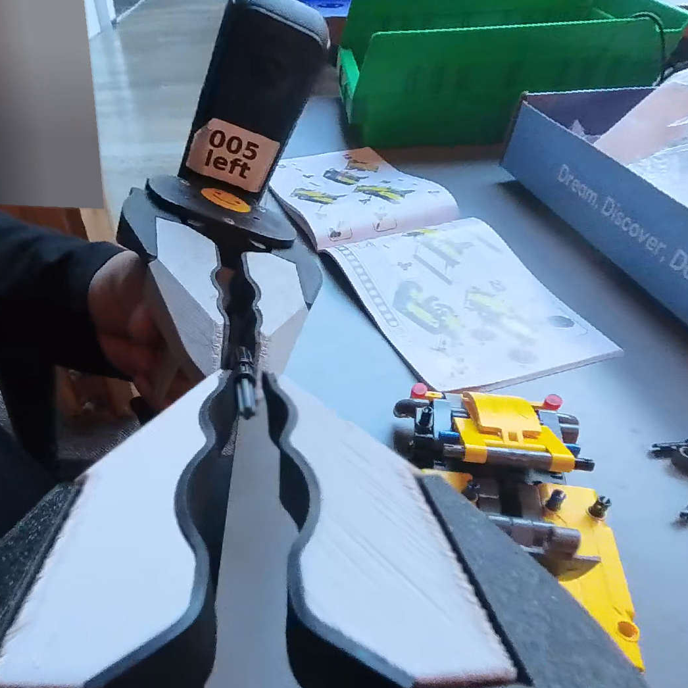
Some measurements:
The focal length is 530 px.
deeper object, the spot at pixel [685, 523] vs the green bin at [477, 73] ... The green bin at [477, 73].
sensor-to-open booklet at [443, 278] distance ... 406 millimeters.
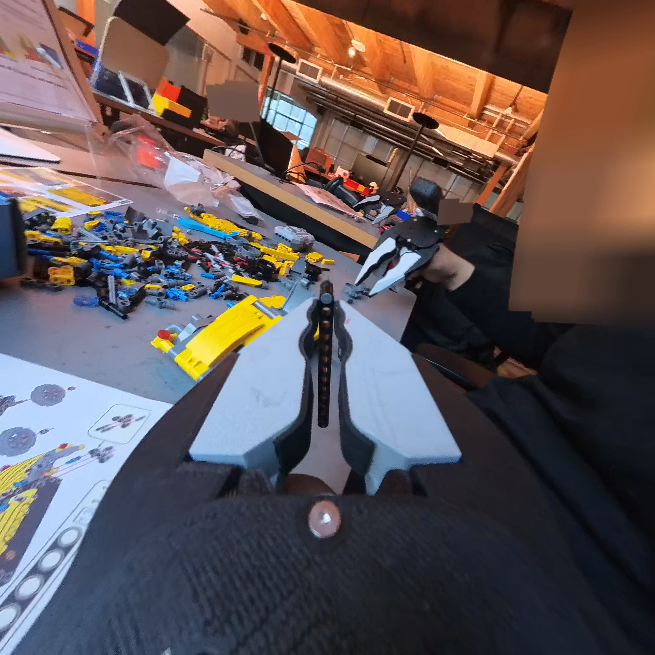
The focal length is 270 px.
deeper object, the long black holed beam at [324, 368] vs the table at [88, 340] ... The table.
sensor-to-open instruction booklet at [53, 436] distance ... 137 millimeters.
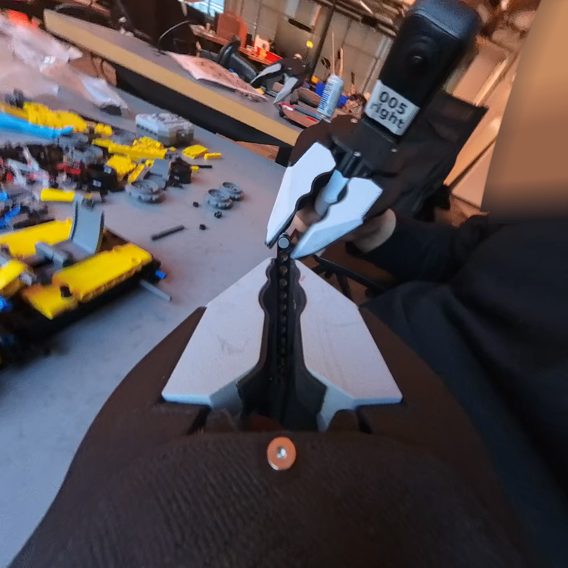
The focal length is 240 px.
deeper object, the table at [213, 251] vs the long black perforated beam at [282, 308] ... The table.
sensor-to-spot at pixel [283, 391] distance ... 155 millimeters.
